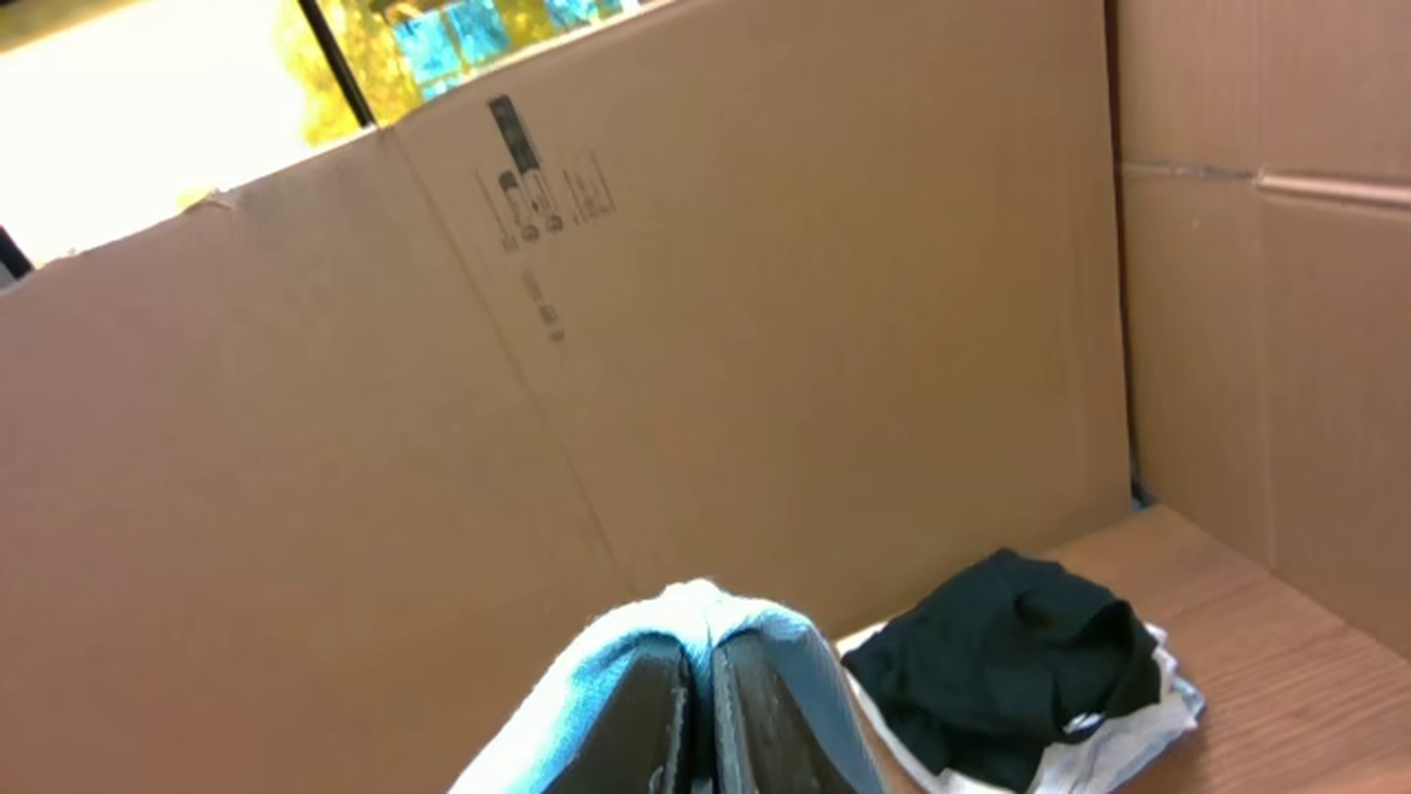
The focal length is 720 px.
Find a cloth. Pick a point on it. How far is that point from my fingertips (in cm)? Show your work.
Where the fingertips would meet: pixel (697, 656), depth ≈ 9.5 cm
Cloth: pixel (997, 673), depth ≈ 63.6 cm
Forward = object depth − fingertip depth = 63.6 − 9.5 = 54.1 cm
Right of the fingertips ≈ 26.7 cm
Down from the fingertips ≈ 21.6 cm
Straight-line distance = √(forward² + right² + down²) = √(54.1² + 26.7² + 21.6²) = 64.1 cm
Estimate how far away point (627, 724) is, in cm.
6.4
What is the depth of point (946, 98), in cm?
69.8
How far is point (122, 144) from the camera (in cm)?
185.1
